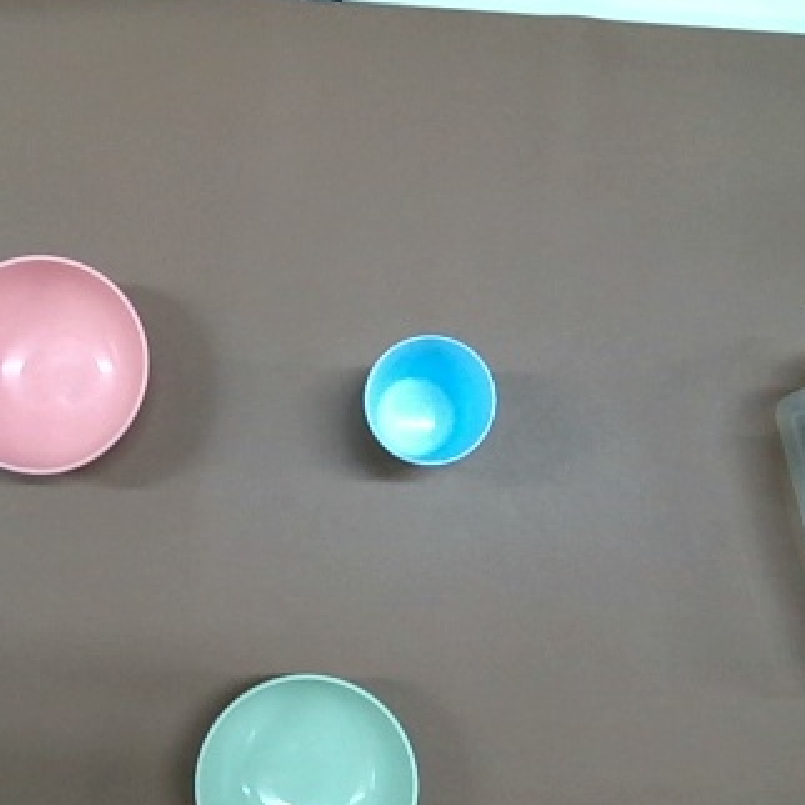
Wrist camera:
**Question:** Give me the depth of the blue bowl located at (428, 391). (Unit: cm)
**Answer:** 62.8 cm

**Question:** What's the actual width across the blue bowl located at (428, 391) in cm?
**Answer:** 8.4 cm

